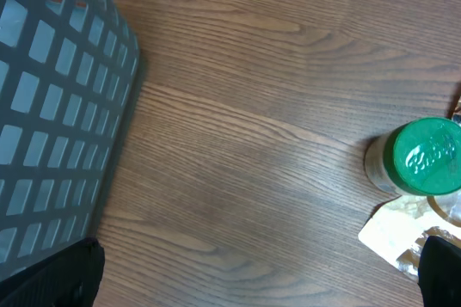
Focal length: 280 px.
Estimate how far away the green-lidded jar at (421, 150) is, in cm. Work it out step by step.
True span ≈ 6.2 cm
Opposite edges: (421, 119), (421, 194)
Span in pixels = 194 − 119 = 75 px
Depth = focal length × true span ÷ span in pixels = 280 × 6.2 ÷ 75 = 23.1 cm
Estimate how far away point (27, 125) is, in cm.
18.8
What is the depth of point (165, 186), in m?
0.336
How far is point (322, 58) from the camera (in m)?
0.332
